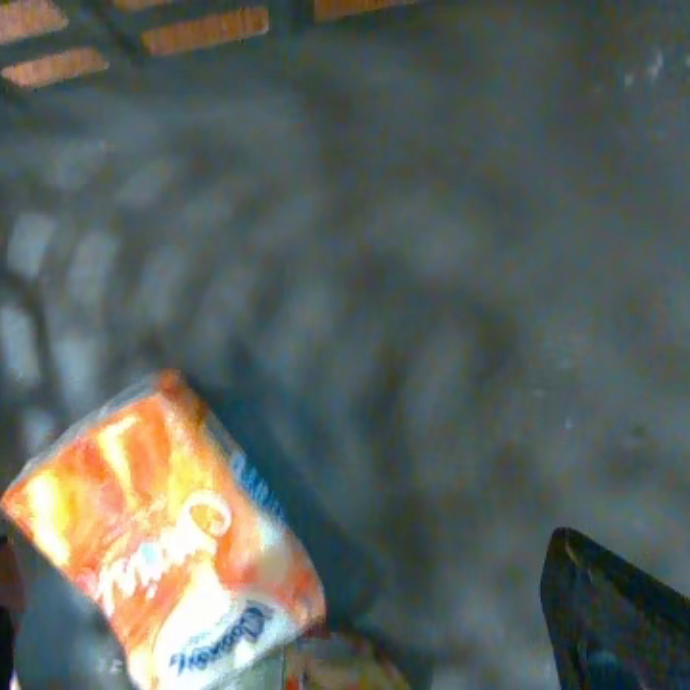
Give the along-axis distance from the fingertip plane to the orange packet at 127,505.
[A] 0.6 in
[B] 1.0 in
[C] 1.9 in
C
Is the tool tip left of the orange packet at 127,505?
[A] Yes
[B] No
B
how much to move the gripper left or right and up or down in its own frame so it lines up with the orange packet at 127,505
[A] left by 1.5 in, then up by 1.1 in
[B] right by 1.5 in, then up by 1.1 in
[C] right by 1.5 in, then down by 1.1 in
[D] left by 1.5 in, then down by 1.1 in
D
